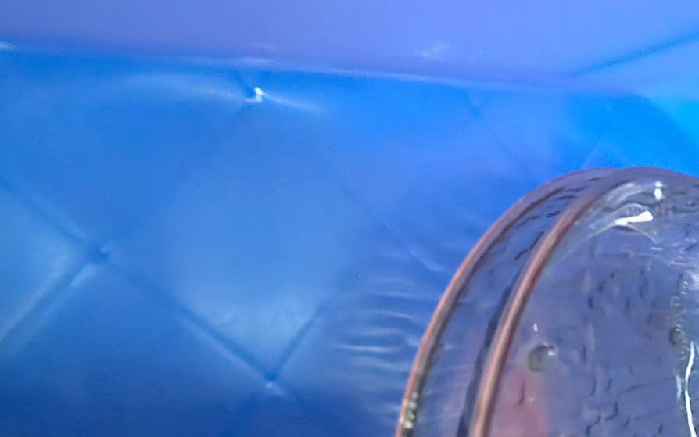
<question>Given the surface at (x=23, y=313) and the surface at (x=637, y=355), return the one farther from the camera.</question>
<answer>Looks like the surface at (x=637, y=355).</answer>
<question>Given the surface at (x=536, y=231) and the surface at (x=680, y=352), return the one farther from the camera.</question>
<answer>Looks like the surface at (x=680, y=352).</answer>
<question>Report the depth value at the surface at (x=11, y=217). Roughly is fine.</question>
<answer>Roughly 9 centimeters from the viewpoint.</answer>
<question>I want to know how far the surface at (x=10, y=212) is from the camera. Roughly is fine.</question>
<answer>Its depth is about 9 centimeters.</answer>
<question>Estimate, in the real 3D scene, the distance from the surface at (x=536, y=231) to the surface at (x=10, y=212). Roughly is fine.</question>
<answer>~9 centimeters</answer>
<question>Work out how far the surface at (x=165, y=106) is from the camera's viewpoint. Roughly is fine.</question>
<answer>Roughly 10 centimeters.</answer>
